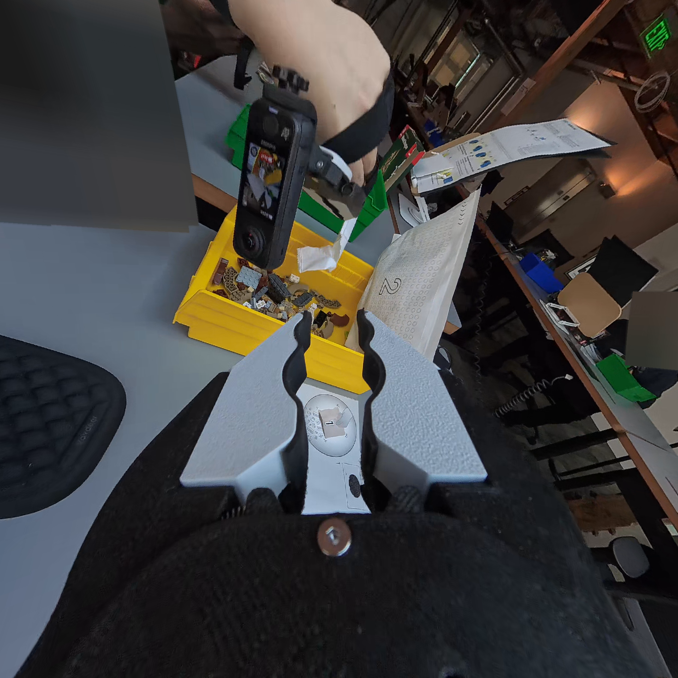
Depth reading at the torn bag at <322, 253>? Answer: About 418 mm
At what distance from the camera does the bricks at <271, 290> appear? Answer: About 462 mm
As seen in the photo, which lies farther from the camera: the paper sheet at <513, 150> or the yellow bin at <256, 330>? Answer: The paper sheet
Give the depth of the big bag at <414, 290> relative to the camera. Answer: About 389 mm
